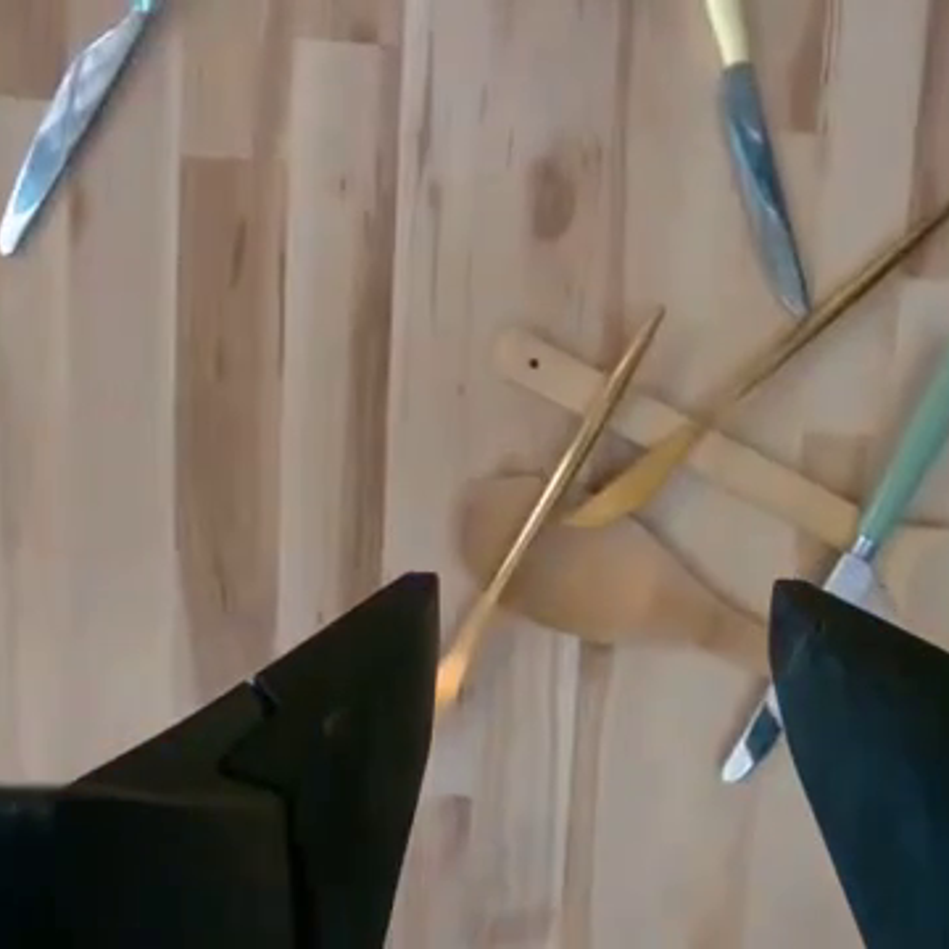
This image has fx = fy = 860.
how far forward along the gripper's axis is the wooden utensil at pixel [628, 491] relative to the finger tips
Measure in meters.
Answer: It's 0.25 m.
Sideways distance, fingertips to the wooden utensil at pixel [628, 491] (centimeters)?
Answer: About 3 cm to the right, I think.
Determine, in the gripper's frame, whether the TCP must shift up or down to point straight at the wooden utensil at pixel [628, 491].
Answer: The gripper should go down.
